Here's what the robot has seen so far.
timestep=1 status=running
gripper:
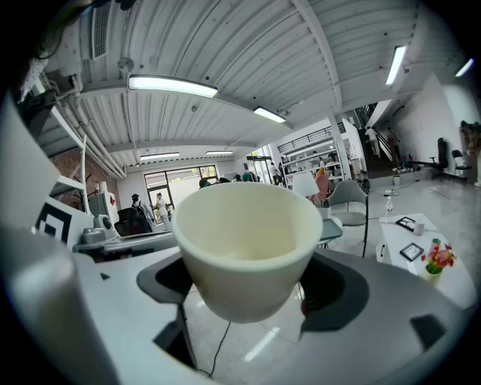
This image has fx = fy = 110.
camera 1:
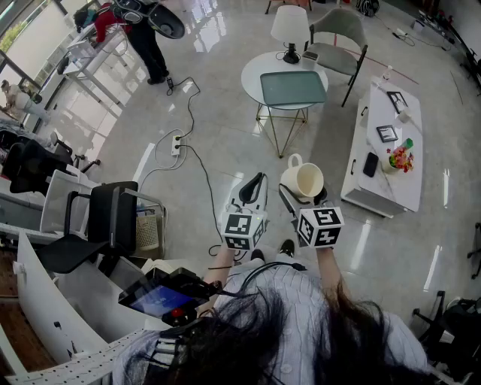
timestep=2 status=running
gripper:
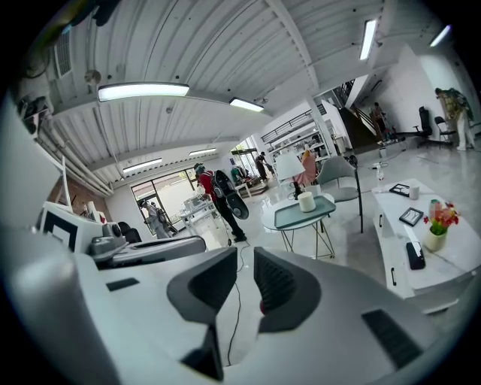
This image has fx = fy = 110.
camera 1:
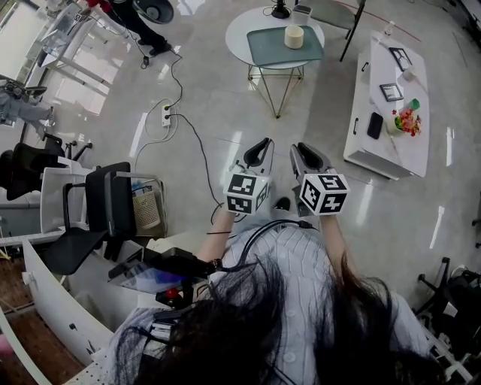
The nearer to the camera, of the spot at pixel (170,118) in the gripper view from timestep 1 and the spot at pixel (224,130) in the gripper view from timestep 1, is the spot at pixel (170,118) in the gripper view from timestep 1.
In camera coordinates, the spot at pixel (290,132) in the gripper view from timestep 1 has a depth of 4.01 m.
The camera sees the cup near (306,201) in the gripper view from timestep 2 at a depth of 0.56 m.
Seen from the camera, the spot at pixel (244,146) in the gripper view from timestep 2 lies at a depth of 4.94 m.
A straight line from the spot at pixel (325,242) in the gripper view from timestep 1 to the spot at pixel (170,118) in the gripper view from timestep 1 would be 3.17 m long.
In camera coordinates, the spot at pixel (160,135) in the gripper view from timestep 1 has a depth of 2.49 m.
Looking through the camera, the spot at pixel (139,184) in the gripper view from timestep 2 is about 3.70 m away.
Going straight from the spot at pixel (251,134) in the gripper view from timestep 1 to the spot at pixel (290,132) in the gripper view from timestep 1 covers 1.57 m.
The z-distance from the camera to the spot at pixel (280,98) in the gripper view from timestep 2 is 2.95 m.
